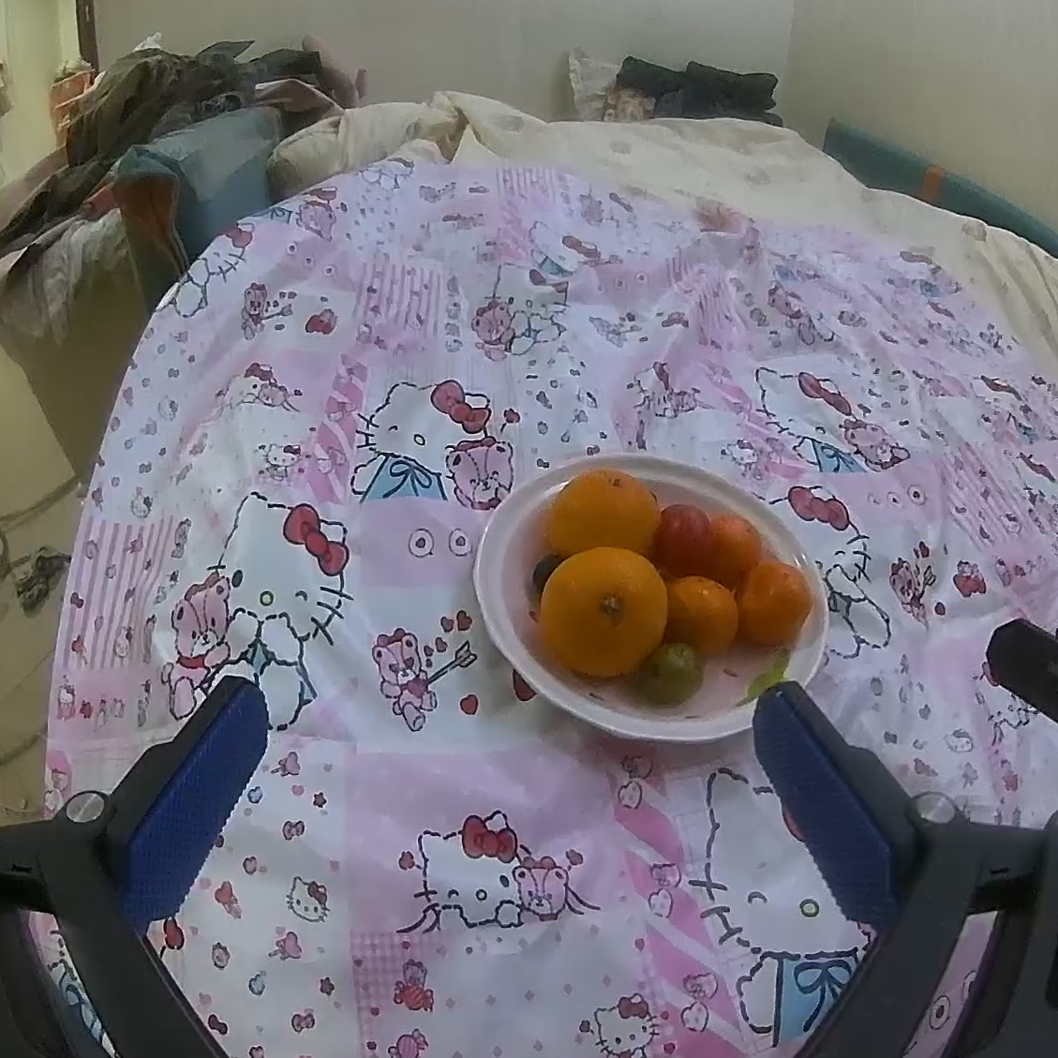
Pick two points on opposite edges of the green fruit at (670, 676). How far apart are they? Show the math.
Physical size ≈ 3.3 cm
Edge pixels: (651, 702), (692, 648)
Size in the image = sqrt((692 - 651)^2 + (702 - 648)^2) = 68 px
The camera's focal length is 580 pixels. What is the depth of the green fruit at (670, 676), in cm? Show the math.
Distance = focal length * physical size / size in the image = 580 * 3.3 / 68 = 28.1 cm
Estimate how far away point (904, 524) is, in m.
0.346
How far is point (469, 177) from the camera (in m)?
0.690
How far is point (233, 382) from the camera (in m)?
0.392
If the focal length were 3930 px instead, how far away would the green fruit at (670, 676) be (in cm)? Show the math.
Distance = focal length * physical size / size in the image = 3930 * 3.3 / 68 = 190.7 cm
